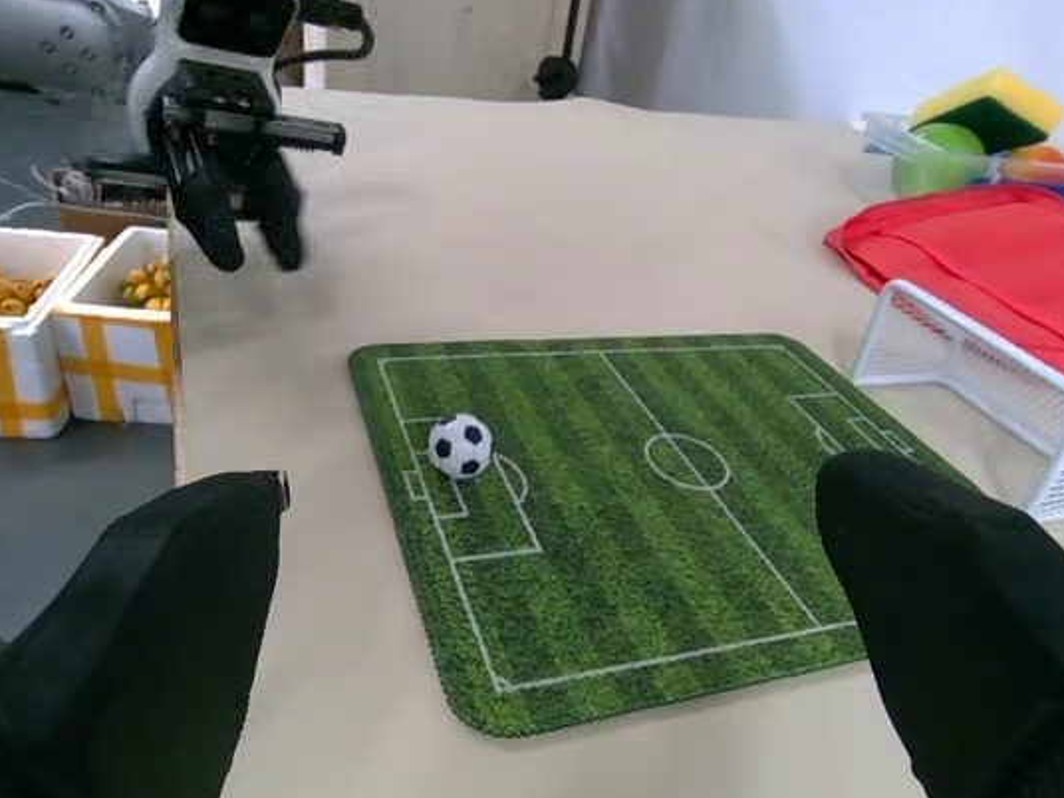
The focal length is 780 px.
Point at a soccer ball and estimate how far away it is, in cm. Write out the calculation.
Pixel: (459, 443)
Edges: (459, 413), (459, 479)
Size in the image = 479 - 413 = 66 px
Real size ≈ 2.2 cm
Depth = focal length × real size / size in the image = 780 × 2.2 / 66 = 26.0 cm
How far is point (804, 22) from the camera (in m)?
1.037
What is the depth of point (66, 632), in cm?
6.4
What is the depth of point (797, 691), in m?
0.213
